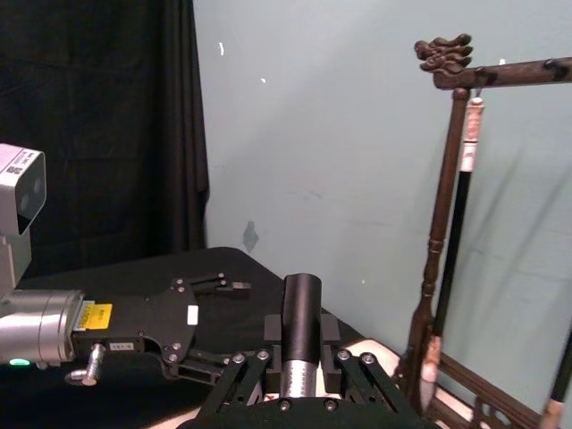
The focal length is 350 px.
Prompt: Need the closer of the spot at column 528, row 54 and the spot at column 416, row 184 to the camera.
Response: The spot at column 528, row 54.

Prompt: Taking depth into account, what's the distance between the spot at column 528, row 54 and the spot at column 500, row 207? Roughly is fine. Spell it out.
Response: Fifteen centimetres.

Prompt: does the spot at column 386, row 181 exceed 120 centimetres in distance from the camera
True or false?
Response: False.

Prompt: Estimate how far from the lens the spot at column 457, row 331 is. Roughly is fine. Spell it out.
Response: Forty-two centimetres.

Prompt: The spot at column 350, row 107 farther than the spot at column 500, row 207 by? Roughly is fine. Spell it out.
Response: Fifteen centimetres.

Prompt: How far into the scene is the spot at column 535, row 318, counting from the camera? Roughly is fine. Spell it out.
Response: Thirty-five centimetres.

